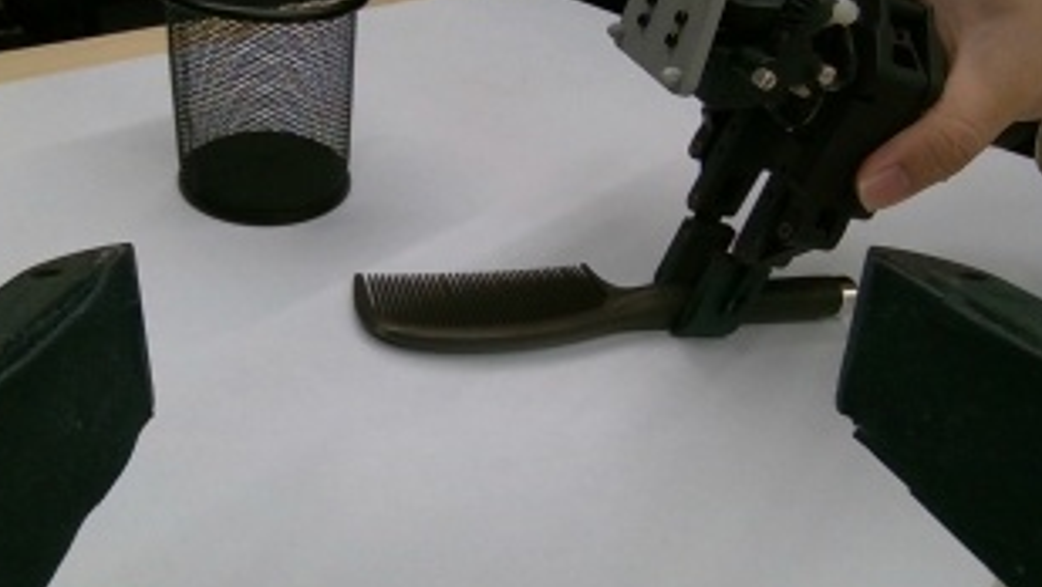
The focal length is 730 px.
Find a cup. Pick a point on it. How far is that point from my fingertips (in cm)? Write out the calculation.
Where the fingertips would meet: at (512, 286), depth ≈ 11.2 cm
Cup: at (247, 96), depth ≈ 29.8 cm
Ahead = object depth - fingertip depth = 29.8 - 11.2 = 18.6 cm
Right of the fingertips ≈ -9.1 cm
Down from the fingertips ≈ -7.4 cm
Straight-line distance = √(ahead² + right² + down²) = √(18.6² + (-9.1)² + (-7.4)²) = 22.0 cm
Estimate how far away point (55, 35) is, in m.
1.10
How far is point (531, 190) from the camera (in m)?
0.39
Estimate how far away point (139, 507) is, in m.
0.21
